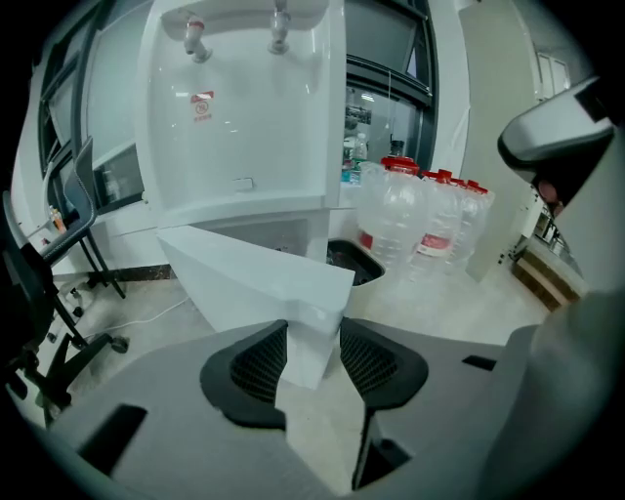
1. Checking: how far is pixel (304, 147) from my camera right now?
Approx. 0.19m
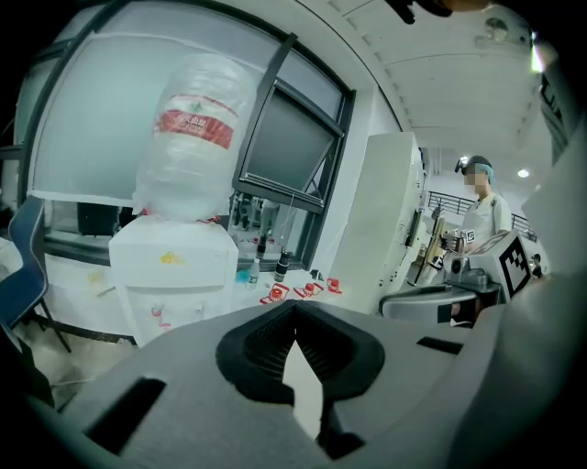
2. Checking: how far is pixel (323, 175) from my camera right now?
Approx. 1.37m
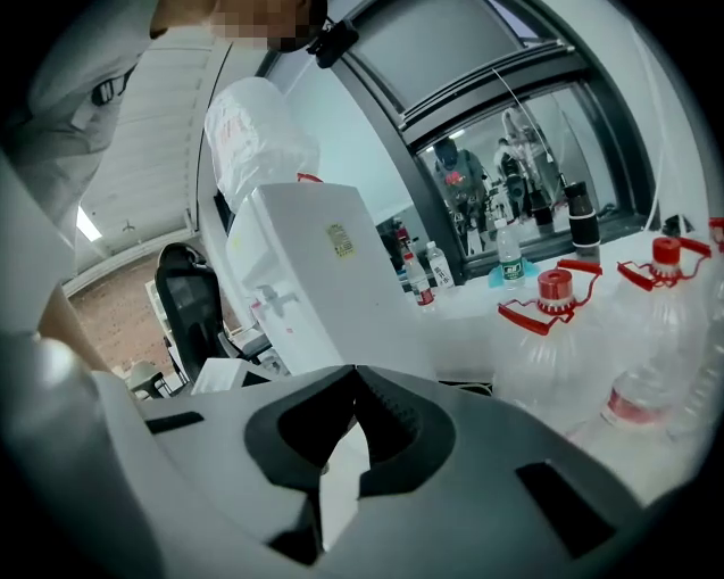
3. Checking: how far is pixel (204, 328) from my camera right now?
Approx. 0.65m
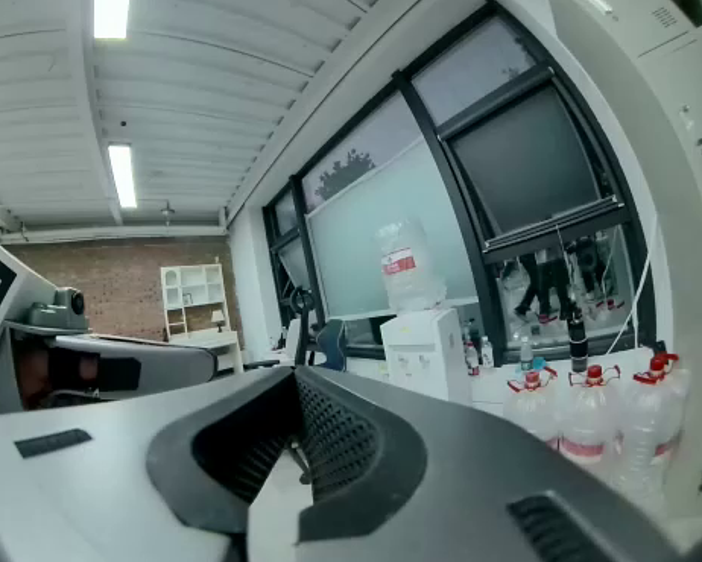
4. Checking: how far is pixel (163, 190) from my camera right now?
Approx. 2.33m
